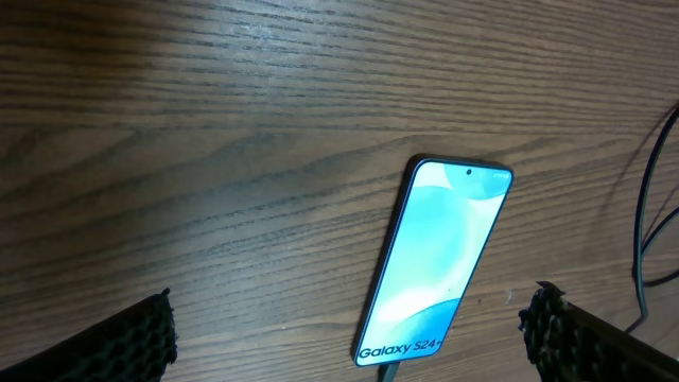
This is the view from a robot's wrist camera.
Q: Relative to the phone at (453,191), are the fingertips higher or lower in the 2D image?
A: lower
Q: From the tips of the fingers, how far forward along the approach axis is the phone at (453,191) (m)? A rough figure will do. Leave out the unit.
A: 0.11
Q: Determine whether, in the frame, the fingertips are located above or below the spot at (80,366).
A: above
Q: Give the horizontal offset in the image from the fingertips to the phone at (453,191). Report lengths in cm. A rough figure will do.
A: 7 right
